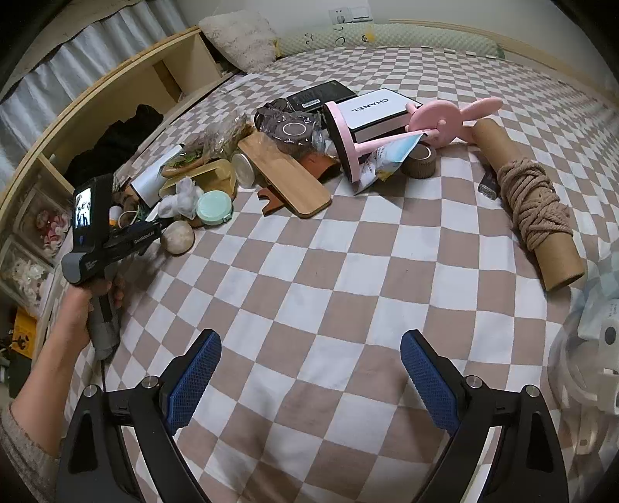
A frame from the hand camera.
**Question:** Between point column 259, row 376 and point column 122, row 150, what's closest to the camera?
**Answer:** Point column 259, row 376.

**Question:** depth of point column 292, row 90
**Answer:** 46.6 cm.

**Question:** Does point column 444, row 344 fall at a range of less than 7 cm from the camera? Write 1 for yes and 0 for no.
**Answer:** 0

